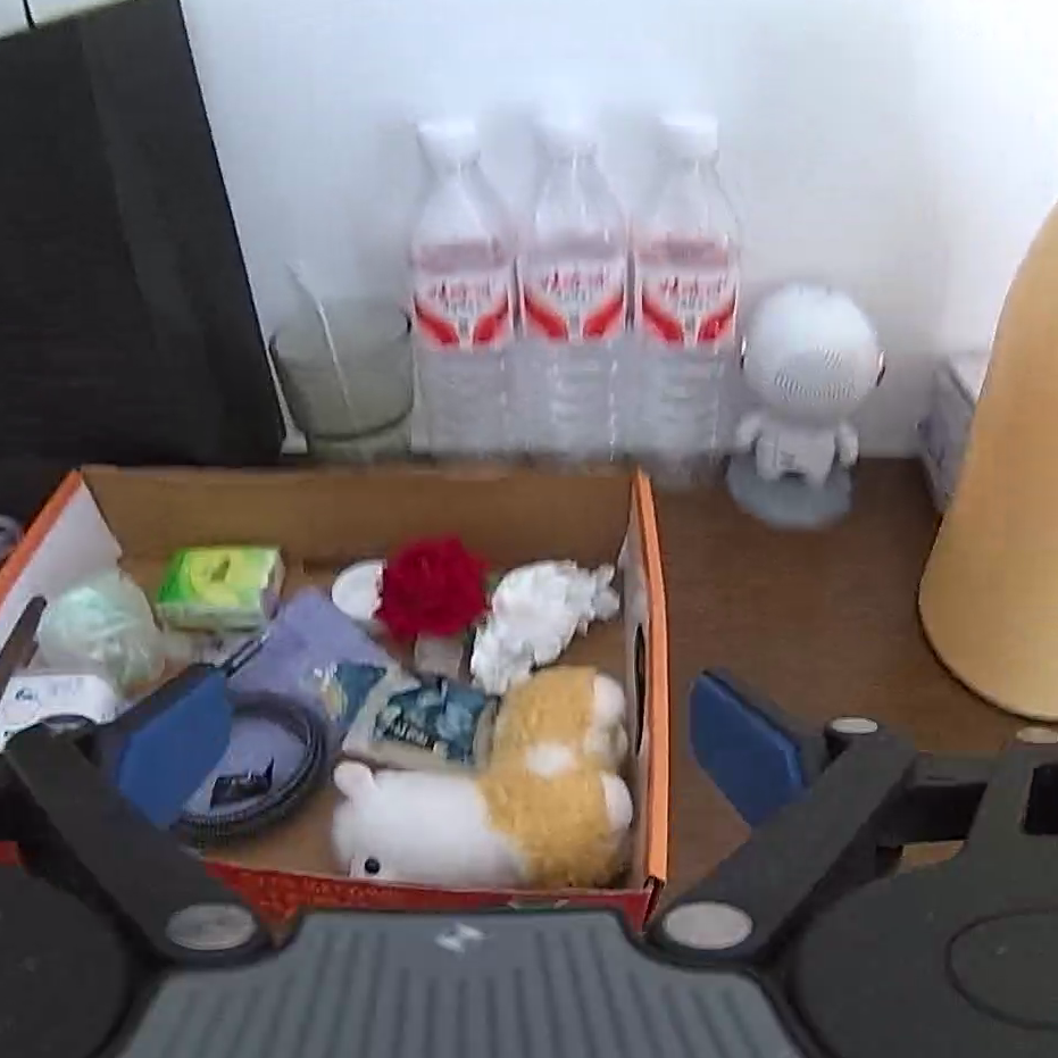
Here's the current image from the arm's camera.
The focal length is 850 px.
Quick check: how far is the black paper bag at (41, 251) from the plush toy at (507, 808)? In inches, please.
=> 14.2 inches
Before I go further, how long is the white crumpled tissue? In inches, please.
=> 3.1 inches
Who is nearer to the camera, the orange-rimmed cardboard box or the white figurine?
=> the orange-rimmed cardboard box
Quick check: how far is the orange-rimmed cardboard box at (651, 626) from the blue packet at (427, 717)? In inches, please.
=> 4.0 inches
I want the one farther from the camera, the blue packet or the black paper bag.
=> the black paper bag
How far does the camera sit from the green tissue pack? In inches, please.
=> 17.7 inches
What distance separates the white crumpled tissue from the camera? In inches, please.
=> 16.0 inches
